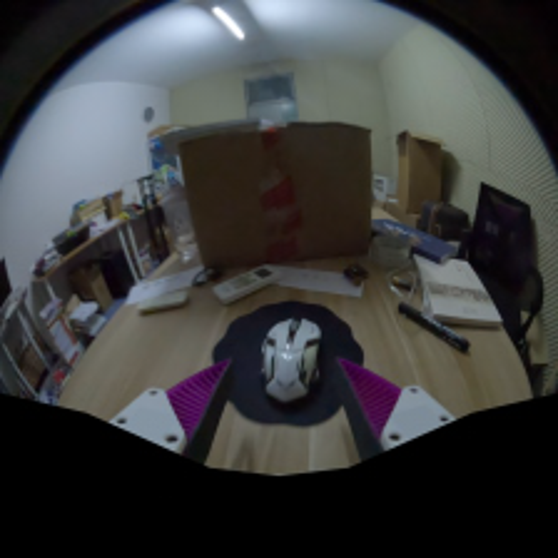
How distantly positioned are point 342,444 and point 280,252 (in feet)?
1.354

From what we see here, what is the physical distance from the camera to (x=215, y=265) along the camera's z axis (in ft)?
1.682

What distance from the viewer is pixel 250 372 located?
25.7 cm

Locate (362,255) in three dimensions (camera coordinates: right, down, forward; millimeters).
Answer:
(205, -57, 510)

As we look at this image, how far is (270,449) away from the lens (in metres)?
0.165

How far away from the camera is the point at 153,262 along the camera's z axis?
242.5cm

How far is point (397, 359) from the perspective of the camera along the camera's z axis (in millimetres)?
241

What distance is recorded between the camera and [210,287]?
451 mm

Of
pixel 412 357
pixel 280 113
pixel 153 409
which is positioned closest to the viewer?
pixel 153 409

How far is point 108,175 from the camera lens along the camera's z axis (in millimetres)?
1874

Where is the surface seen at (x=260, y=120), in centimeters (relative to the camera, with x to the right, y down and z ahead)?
(-4.5, -37.1, 41.2)

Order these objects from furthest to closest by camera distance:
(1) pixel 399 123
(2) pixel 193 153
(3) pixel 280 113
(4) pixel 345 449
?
(3) pixel 280 113 > (1) pixel 399 123 > (2) pixel 193 153 > (4) pixel 345 449

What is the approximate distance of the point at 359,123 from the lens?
106.41 inches

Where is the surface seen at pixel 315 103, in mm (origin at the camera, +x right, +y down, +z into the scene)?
(587, -2874, 2657)

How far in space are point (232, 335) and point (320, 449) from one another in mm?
211

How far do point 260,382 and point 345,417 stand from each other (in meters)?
0.109

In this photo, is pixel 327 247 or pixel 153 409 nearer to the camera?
pixel 153 409

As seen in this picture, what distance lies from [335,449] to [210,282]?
1.339 ft

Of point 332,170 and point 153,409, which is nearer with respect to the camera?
point 153,409

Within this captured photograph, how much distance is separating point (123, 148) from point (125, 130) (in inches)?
12.46

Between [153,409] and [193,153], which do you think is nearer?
[153,409]

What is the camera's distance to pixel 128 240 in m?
2.015

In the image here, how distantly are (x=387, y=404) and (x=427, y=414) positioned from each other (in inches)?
0.90
